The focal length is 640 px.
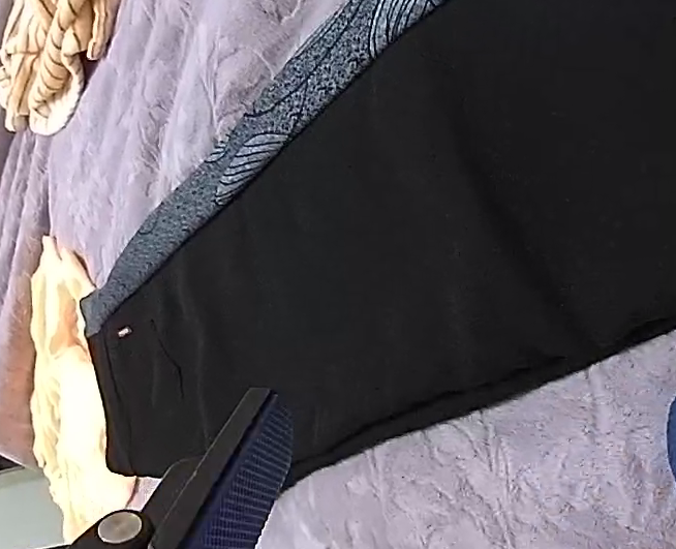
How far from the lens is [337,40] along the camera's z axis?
263 millimetres

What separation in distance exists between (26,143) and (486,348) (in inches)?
33.74

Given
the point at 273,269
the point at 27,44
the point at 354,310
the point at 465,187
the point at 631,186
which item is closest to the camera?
the point at 631,186

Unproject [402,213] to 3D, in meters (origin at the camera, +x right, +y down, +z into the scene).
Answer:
(0.025, -0.024, 0.248)

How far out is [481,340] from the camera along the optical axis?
0.217 metres

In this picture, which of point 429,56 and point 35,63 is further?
point 35,63

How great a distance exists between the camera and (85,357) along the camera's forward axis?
726mm

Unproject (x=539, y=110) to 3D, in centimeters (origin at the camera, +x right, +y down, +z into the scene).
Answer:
(6.4, -5.3, 19.3)

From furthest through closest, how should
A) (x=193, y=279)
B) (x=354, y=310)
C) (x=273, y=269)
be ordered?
(x=193, y=279), (x=273, y=269), (x=354, y=310)

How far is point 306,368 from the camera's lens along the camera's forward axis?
312mm

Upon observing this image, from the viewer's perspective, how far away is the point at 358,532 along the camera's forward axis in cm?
29.9

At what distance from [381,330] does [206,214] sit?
0.172 meters

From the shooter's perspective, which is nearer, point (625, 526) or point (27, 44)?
point (625, 526)

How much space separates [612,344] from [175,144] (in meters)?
0.343

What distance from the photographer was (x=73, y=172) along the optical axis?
665 millimetres

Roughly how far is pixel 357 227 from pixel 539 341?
0.333ft

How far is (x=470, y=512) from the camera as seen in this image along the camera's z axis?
0.230 meters

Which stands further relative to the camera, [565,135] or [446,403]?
[446,403]

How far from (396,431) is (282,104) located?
162 millimetres

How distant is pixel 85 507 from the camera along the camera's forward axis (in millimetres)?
849

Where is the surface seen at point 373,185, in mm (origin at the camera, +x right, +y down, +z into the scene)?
(14, -36, 261)

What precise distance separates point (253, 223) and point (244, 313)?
0.053 metres

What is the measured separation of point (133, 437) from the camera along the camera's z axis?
58.0 centimetres
